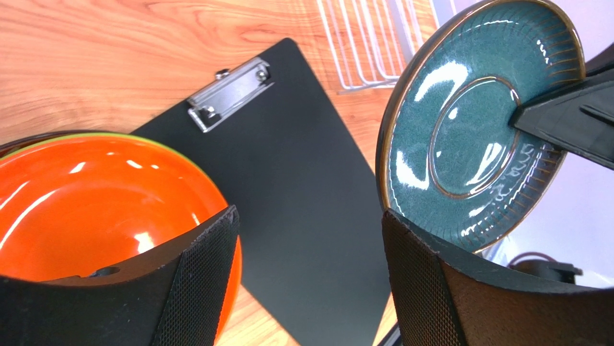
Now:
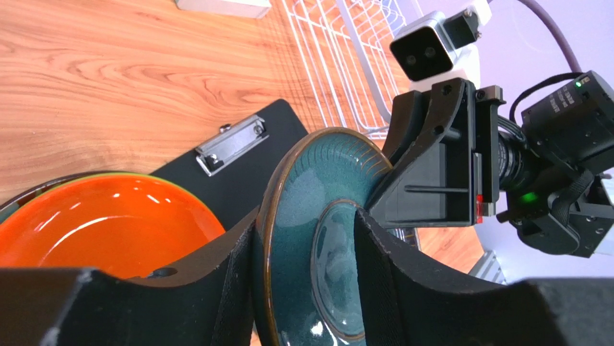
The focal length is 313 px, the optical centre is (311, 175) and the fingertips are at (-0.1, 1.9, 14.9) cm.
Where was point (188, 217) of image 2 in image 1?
[181, 188]
